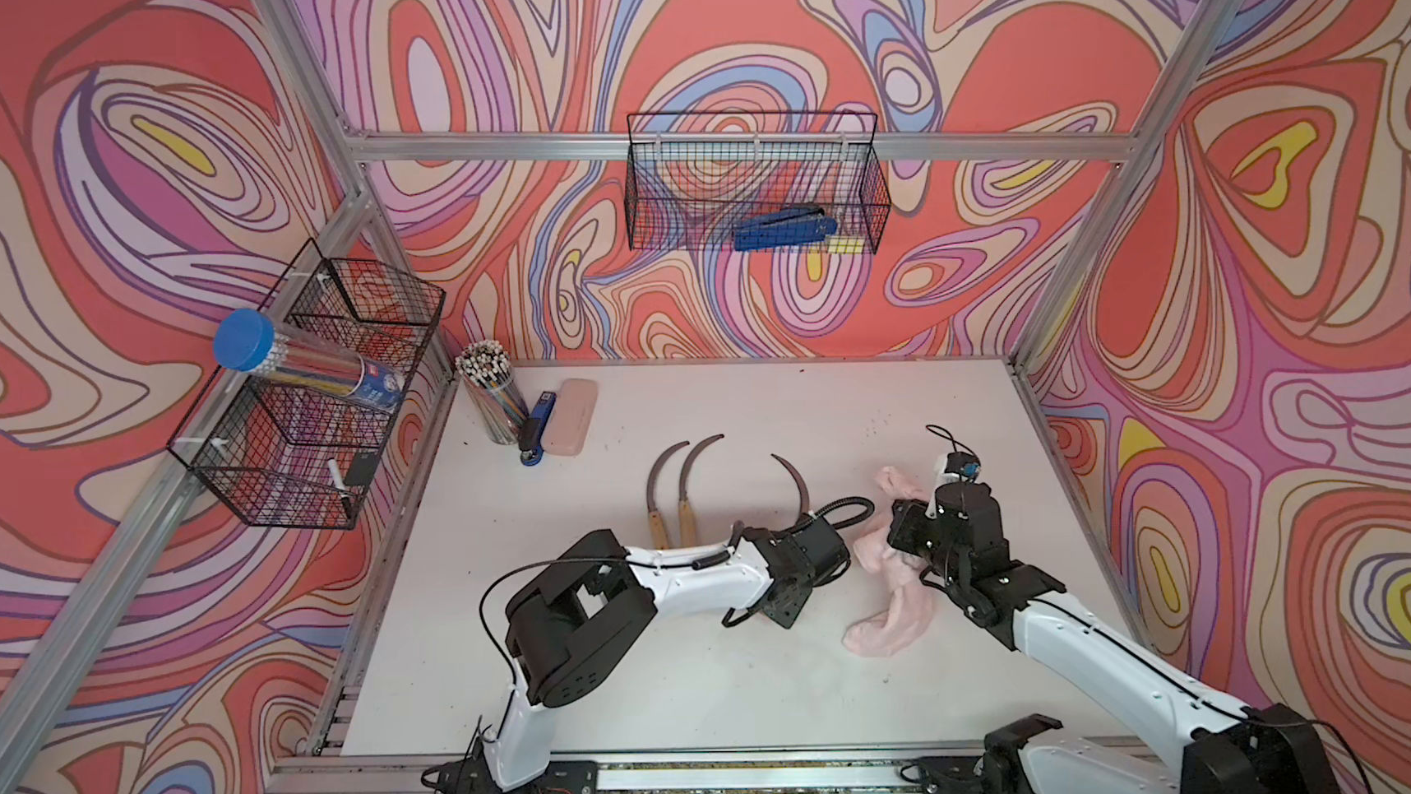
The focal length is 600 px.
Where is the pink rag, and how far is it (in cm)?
(908, 620), 82.3 cm
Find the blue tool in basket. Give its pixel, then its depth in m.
(793, 226), 0.924 m
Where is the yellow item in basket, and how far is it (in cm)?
(852, 247), 86.3 cm
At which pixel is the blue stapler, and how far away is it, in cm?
(546, 401), 111.2 cm
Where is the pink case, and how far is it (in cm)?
(570, 418), 109.8 cm
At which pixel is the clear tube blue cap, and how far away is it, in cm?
(247, 341), 62.7 cm
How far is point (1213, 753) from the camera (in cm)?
41.6
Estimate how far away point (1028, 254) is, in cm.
108.9
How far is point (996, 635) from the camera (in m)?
0.621
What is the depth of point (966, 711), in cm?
82.6
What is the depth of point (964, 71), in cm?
85.9
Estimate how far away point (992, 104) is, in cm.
89.1
